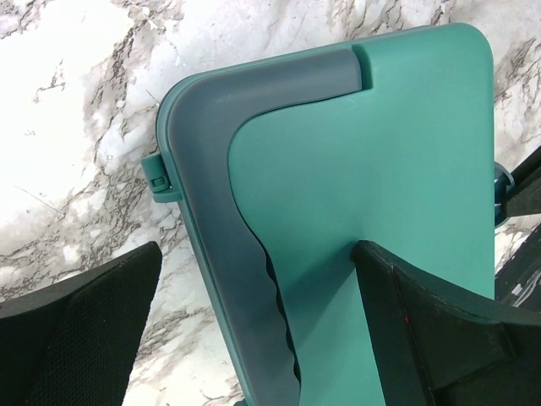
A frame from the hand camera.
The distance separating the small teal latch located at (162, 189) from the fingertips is 5.0 centimeters.
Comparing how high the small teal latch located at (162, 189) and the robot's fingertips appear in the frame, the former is higher.
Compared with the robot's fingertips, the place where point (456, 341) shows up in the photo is lower.
